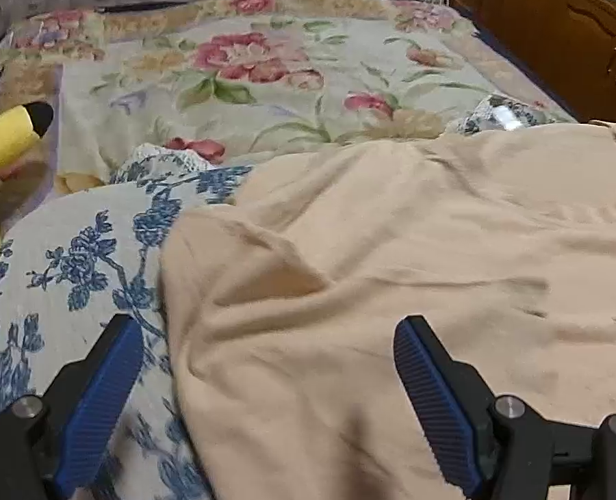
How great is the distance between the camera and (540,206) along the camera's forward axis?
228mm

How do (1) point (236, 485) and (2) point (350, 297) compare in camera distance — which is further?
(2) point (350, 297)

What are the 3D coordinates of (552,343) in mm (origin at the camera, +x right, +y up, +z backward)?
(114, -45, -170)

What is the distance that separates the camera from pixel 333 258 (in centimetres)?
18.5

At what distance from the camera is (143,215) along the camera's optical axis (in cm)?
19.8

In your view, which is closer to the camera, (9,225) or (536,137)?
(536,137)

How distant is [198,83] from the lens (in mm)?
784

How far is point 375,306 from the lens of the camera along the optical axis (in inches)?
6.80

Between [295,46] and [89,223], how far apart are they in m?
0.881

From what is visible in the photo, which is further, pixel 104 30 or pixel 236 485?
pixel 104 30

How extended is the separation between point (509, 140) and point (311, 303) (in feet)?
0.647

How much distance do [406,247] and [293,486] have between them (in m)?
0.118

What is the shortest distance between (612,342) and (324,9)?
3.920 ft

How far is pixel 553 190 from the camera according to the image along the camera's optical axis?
24.0 centimetres

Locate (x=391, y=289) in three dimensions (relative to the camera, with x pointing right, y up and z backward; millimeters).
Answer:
(36, -17, -178)

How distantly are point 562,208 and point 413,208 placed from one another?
108 millimetres

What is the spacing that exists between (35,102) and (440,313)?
559 mm

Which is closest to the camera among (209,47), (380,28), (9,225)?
(9,225)

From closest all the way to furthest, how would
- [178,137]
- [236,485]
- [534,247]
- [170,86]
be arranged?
[236,485], [534,247], [178,137], [170,86]

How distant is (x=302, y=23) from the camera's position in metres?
1.027

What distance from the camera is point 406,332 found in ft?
0.355

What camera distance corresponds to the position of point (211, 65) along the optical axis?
0.841 meters

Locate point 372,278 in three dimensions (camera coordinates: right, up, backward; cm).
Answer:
(2.8, -1.2, -17.9)
